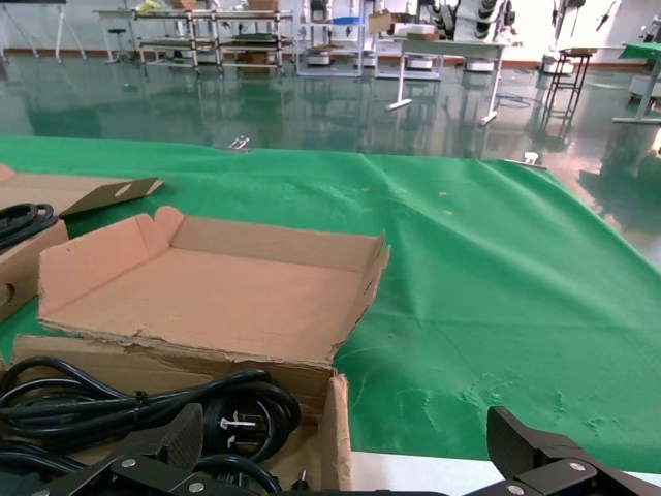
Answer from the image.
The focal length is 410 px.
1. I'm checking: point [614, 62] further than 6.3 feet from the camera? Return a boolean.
true
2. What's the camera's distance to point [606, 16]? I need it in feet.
12.9
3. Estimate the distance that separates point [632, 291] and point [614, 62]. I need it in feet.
18.0
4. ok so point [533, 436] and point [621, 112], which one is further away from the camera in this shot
point [621, 112]
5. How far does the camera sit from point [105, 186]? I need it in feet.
1.5
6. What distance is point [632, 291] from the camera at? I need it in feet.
1.3
